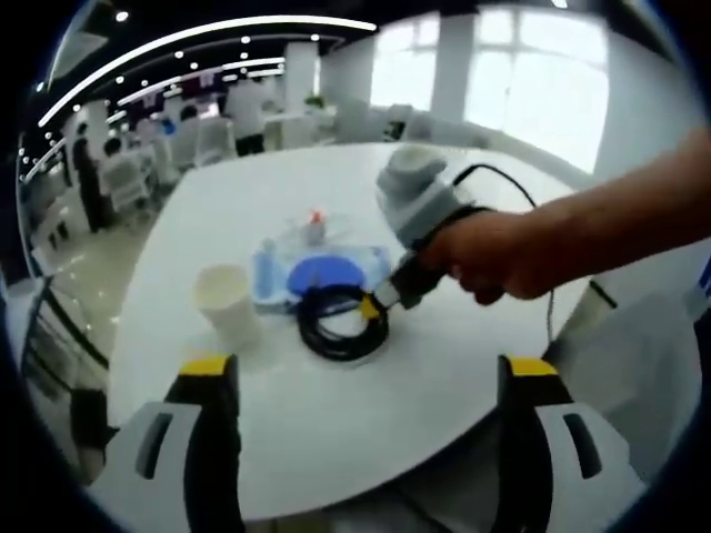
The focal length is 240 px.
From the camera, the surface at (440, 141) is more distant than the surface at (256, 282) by 116 cm.
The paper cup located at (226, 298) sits 20 cm from the camera.
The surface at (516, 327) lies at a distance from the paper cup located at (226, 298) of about 38 cm.
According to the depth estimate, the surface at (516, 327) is 29 cm from the camera.
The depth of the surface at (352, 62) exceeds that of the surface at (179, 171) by 206 cm.
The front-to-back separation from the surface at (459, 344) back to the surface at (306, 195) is 30 cm.
